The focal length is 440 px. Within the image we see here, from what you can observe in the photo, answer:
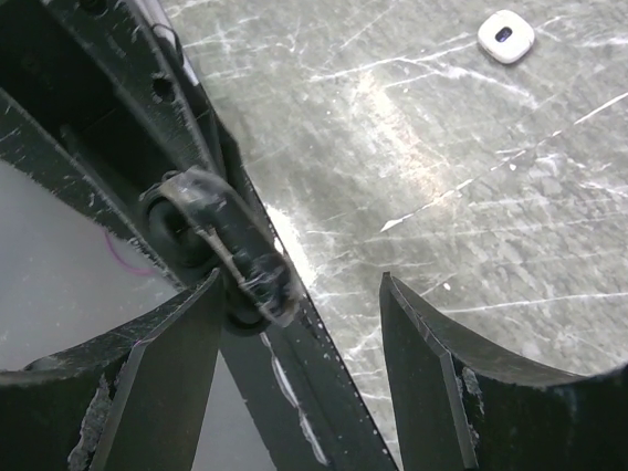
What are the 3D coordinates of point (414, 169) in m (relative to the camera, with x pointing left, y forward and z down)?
(-0.109, 0.473, -0.072)

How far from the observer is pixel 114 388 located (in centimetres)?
7.2

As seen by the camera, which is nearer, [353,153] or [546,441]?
[546,441]

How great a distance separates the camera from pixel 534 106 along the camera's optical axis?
1.490 ft

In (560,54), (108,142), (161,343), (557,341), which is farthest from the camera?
(560,54)

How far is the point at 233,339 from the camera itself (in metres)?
0.49

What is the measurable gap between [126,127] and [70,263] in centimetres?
44.0

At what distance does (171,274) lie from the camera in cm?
16.9

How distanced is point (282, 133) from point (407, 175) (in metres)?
0.15

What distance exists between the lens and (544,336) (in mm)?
428

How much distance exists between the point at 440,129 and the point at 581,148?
5.59 inches

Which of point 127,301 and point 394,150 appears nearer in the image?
point 394,150

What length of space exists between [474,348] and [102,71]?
6.22 inches

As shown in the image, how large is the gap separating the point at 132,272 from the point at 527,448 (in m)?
0.53

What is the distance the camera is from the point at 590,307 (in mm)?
422

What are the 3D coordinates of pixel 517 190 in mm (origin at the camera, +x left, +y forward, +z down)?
(-212, 448, -47)

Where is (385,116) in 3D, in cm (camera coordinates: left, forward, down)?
(-8.0, 48.6, -13.3)

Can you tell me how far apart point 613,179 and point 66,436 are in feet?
1.66

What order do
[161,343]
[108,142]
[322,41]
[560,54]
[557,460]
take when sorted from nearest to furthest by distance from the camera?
[557,460]
[161,343]
[108,142]
[560,54]
[322,41]

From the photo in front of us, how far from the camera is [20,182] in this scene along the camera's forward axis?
57.4cm

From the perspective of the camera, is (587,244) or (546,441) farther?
(587,244)

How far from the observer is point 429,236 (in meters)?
0.46

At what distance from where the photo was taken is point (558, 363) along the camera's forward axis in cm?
42.3
